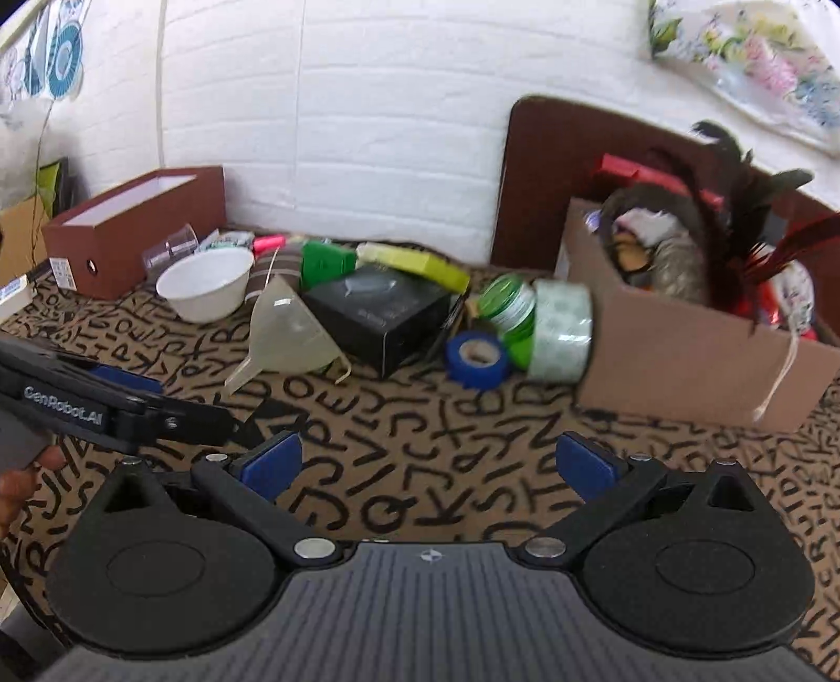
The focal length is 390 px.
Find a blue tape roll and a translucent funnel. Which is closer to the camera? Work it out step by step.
Blue tape roll: pixel (475, 360), depth ≈ 34.5 cm
Translucent funnel: pixel (286, 331), depth ≈ 28.8 cm
Comparison: 28.8 < 34.5
Answer: translucent funnel
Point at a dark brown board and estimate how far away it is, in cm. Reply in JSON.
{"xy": [546, 173], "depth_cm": 47.7}
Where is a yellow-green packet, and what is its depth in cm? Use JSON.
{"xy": [415, 263], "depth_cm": 38.5}
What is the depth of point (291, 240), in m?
0.520
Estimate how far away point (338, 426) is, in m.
0.284
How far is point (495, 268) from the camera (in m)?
0.537
